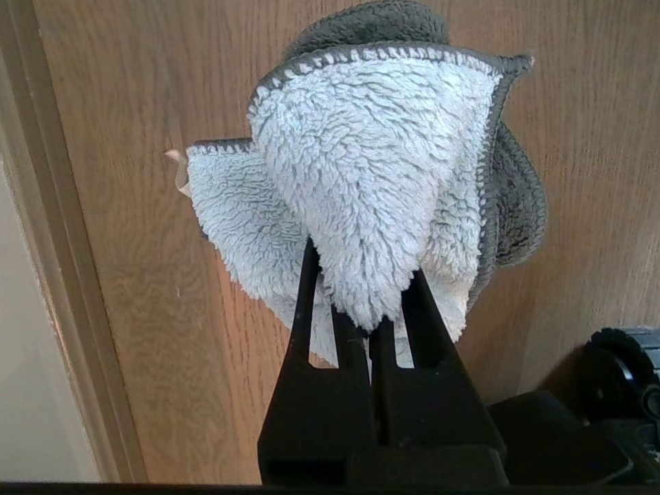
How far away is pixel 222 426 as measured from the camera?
612mm

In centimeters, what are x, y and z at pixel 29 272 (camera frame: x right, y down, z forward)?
(-29.3, 2.4, 42.4)

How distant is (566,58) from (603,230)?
188mm

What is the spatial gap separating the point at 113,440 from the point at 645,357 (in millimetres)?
624

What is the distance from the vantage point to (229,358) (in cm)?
56.4

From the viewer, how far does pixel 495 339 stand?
543 millimetres

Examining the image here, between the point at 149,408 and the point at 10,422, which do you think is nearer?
the point at 10,422

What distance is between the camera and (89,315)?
0.505 m

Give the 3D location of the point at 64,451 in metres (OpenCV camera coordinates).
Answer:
(-0.303, 0.233, 0.493)

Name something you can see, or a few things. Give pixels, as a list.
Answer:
- pale fluffy cloth [372,158]

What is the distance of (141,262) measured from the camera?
1.653 ft

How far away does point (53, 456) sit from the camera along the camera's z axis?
476 millimetres

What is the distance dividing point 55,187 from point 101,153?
0.056 m

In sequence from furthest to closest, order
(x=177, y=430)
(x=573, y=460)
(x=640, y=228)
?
1. (x=177, y=430)
2. (x=640, y=228)
3. (x=573, y=460)

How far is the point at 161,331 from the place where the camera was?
547mm

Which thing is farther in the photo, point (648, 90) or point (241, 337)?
point (241, 337)

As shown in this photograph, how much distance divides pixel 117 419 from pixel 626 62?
2.308 feet

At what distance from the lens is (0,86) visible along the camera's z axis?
0.373m
